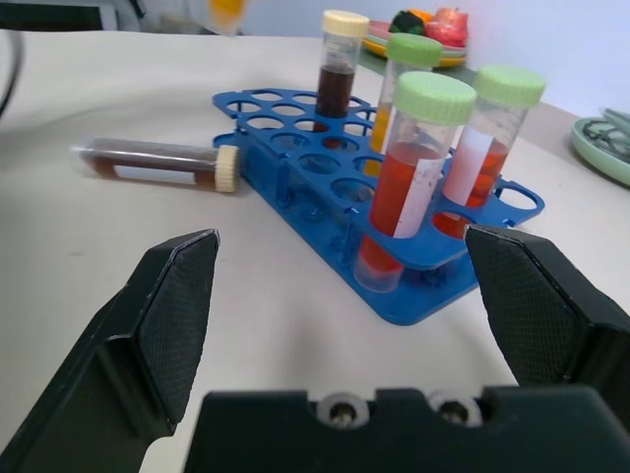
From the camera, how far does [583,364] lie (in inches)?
2.49

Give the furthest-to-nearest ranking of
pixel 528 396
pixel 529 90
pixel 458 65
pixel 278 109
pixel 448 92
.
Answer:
1. pixel 458 65
2. pixel 278 109
3. pixel 529 90
4. pixel 448 92
5. pixel 528 396

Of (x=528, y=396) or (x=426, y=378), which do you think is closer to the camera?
(x=528, y=396)

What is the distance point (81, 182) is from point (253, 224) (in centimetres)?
13.1

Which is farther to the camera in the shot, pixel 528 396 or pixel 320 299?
pixel 320 299

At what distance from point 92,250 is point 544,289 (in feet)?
0.748

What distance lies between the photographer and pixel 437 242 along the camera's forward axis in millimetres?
201

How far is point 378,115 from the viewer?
0.871 ft

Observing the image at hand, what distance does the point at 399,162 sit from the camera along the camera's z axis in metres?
0.179

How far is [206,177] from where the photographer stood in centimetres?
27.3

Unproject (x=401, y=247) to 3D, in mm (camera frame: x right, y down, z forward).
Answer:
(45, 6, 193)

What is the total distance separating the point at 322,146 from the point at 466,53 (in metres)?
0.556

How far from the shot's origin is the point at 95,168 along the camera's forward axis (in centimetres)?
27.2

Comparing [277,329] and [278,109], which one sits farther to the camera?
[278,109]

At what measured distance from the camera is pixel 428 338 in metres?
0.204

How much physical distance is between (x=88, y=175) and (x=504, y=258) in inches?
11.49

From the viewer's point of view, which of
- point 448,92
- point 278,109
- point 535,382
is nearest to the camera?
point 535,382

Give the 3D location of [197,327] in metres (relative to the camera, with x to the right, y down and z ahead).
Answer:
(-0.025, 0.020, 0.085)

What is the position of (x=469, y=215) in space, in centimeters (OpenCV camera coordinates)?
(9.1, -1.2, 22.4)

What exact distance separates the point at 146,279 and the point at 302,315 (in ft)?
0.467

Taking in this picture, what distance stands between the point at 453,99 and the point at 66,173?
0.884 feet

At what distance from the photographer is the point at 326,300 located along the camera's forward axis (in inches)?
8.53

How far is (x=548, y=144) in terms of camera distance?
457 millimetres
